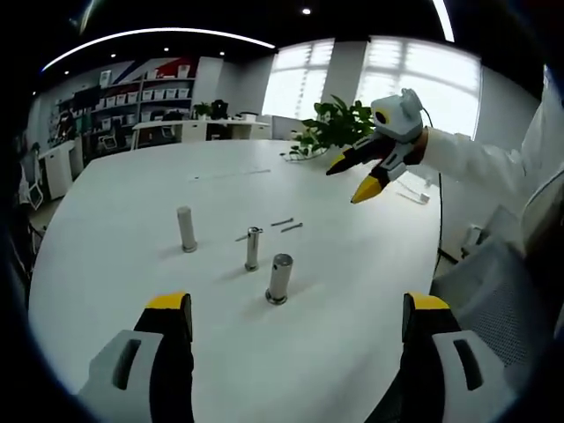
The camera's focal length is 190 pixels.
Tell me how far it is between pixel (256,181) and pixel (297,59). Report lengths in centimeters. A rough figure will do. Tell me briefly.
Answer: The distance separating pixel (256,181) and pixel (297,59) is roughly 403 centimeters.
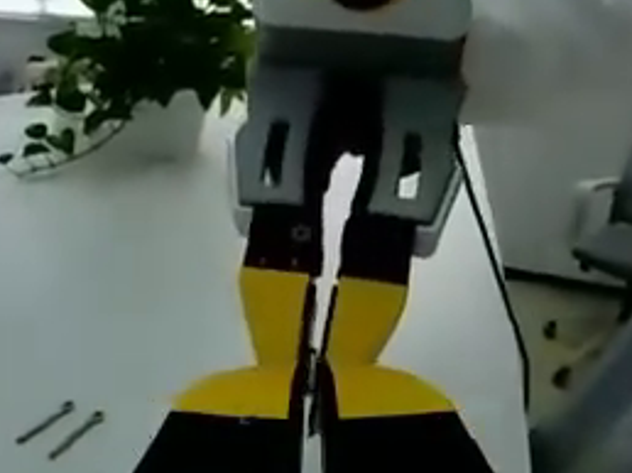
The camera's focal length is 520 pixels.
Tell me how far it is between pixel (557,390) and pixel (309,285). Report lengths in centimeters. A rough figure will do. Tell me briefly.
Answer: The distance separating pixel (557,390) and pixel (309,285) is roughly 170 centimeters.
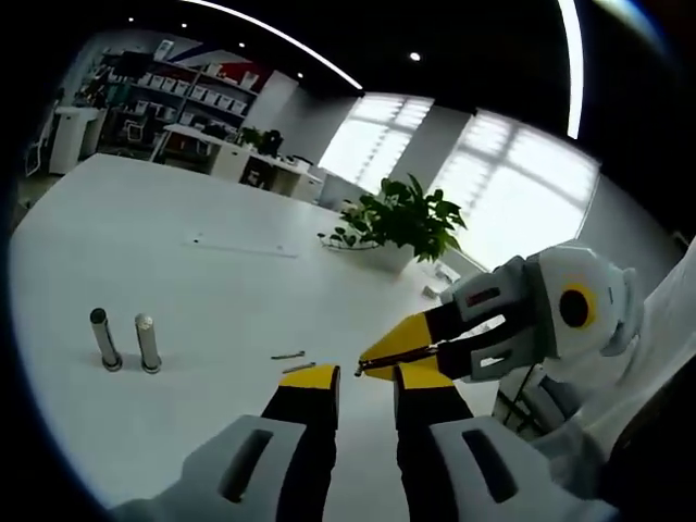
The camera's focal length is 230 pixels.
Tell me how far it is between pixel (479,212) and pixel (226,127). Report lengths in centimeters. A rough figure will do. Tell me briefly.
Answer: The distance separating pixel (479,212) and pixel (226,127) is roughly 520 centimeters.
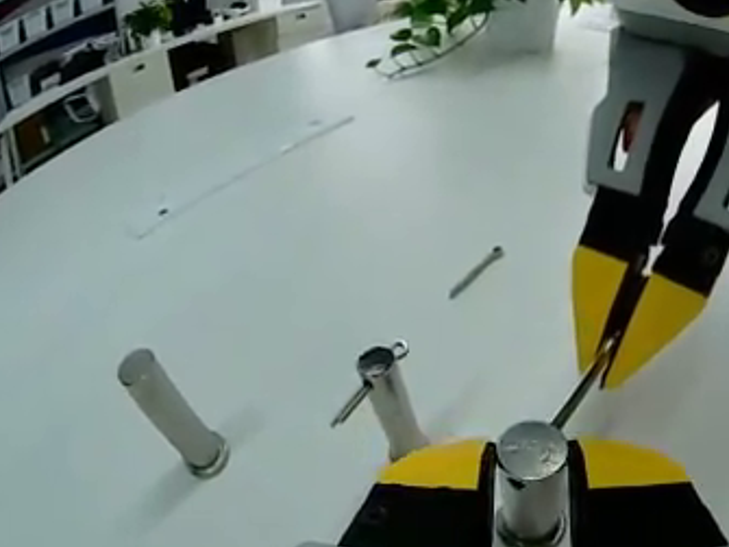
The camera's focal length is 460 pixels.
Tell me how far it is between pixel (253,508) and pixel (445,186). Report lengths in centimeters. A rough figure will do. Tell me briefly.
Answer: The distance separating pixel (253,508) and pixel (445,186) is roughly 28 centimeters.
